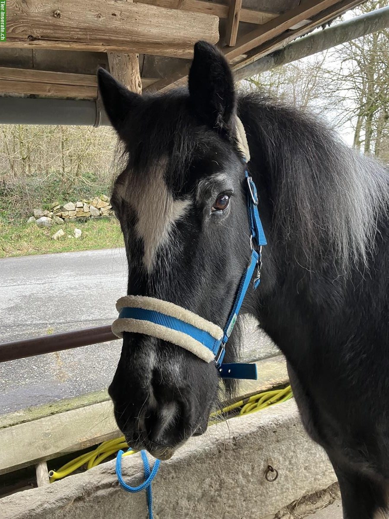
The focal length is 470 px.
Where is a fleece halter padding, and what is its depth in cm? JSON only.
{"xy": [168, 324], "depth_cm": 88.8}
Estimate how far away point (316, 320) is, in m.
1.122
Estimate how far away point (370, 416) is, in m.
1.095
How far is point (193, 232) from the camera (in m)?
0.917
